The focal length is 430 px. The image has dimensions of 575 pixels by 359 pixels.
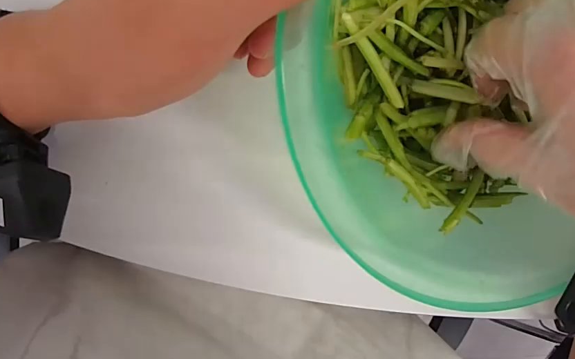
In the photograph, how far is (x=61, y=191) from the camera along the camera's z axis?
0.538 feet

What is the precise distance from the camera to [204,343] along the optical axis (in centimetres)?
23.6

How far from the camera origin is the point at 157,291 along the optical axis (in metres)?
0.262

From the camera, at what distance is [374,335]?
0.273 meters
